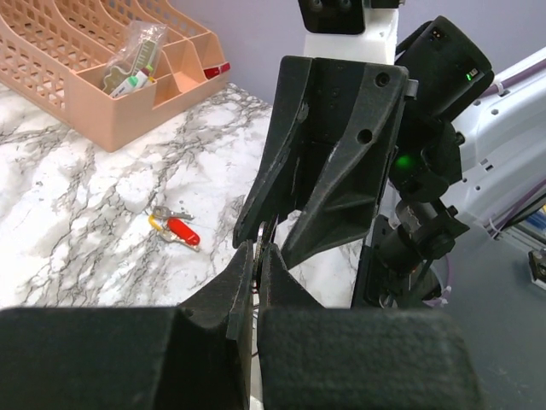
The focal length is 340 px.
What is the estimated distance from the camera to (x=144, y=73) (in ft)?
1.43

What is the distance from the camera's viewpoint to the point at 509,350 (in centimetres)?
51.9

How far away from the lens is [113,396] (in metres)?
0.03

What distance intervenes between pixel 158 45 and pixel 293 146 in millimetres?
367

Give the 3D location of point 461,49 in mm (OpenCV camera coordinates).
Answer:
(125, -107, 222)

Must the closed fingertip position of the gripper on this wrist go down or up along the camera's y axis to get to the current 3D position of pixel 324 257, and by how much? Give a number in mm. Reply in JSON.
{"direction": "down", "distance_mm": 53}

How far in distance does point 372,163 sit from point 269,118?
0.54 metres

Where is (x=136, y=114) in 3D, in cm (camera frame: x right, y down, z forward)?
(-19.5, -13.2, 46.6)

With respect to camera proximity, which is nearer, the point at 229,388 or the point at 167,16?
the point at 229,388

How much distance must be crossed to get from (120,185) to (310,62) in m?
0.34

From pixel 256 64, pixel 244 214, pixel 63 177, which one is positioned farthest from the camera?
pixel 256 64

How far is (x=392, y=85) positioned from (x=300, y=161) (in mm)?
66

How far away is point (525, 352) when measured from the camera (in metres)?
0.53

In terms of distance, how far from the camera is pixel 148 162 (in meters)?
0.48

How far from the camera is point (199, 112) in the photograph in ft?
2.01

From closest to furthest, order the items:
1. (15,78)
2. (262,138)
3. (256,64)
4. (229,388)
(229,388)
(15,78)
(262,138)
(256,64)

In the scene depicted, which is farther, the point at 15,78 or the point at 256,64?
the point at 256,64

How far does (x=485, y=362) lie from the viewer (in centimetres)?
48.4

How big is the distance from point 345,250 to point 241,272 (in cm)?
43.8

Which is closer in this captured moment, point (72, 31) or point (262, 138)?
point (72, 31)

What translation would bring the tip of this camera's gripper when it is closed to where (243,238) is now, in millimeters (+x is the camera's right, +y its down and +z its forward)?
(-10, -4, 21)

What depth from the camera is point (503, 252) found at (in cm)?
71.0

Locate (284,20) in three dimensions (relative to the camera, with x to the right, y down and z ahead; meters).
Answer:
(0.017, -0.368, 0.646)

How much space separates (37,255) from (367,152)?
0.34 meters

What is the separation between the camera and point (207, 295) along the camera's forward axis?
88mm

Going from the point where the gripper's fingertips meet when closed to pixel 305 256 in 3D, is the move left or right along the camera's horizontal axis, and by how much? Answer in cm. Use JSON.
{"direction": "right", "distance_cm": 2.2}

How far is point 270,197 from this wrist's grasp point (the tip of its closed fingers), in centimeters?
4.2
